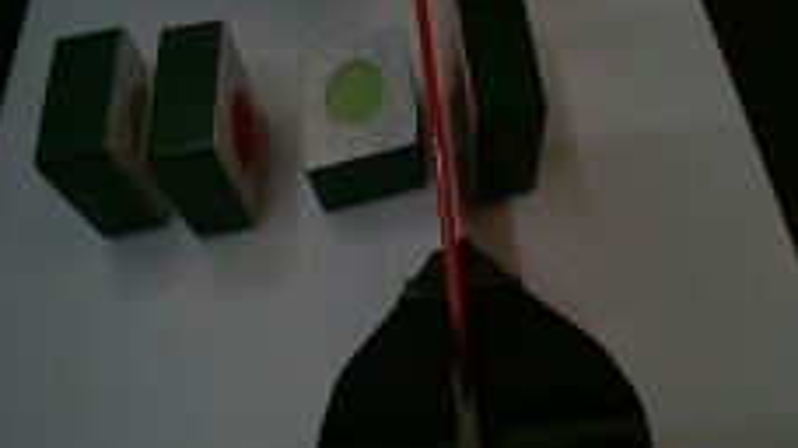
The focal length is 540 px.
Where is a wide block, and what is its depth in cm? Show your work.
Location: (358, 96)
Opposite edges: (301, 128), (415, 109)
Apparent size = sqrt((415 - 301)^2 + (128 - 109)^2) = 116 px
True size ≈ 3.2 cm
Depth = focal length * true size / apparent size = 540 * 3.2 / 116 = 14.9 cm
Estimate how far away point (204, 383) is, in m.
0.150
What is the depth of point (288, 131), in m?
0.182
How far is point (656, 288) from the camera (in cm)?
15.2
